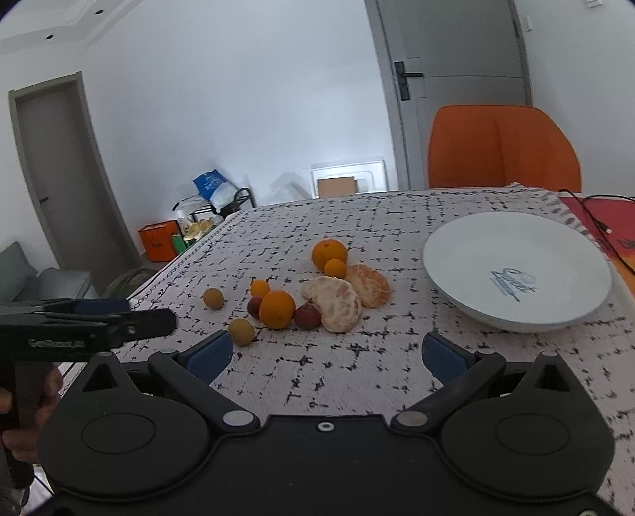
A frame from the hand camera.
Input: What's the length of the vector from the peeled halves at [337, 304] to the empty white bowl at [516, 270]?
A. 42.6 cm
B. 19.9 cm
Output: B
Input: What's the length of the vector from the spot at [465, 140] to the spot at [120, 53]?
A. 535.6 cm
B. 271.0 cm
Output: B
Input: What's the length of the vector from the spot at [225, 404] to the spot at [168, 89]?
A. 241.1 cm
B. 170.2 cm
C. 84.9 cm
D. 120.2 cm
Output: A
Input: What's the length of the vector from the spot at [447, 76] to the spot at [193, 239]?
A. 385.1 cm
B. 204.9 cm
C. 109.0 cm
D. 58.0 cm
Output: B
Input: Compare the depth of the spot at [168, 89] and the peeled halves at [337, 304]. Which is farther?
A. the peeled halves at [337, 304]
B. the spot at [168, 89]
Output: B
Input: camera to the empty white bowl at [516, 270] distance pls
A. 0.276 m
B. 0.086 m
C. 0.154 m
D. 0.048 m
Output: A
